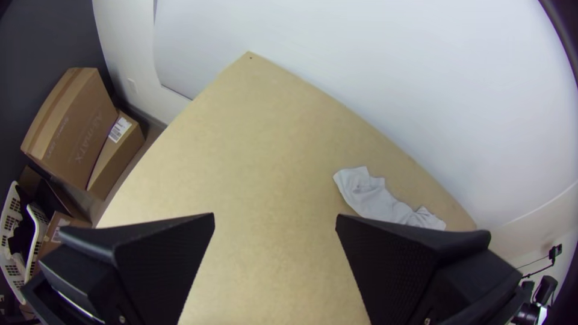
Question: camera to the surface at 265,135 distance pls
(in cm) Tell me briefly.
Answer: I'd say 42.4 centimetres.

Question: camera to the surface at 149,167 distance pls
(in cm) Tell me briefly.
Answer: It's about 32.2 centimetres away.

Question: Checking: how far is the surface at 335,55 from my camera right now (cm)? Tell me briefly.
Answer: I'd say 45.6 centimetres.

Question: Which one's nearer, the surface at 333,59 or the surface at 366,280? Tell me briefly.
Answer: Going with the surface at 366,280.

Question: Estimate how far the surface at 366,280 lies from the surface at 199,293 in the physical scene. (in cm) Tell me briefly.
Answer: Around 29.1 centimetres.

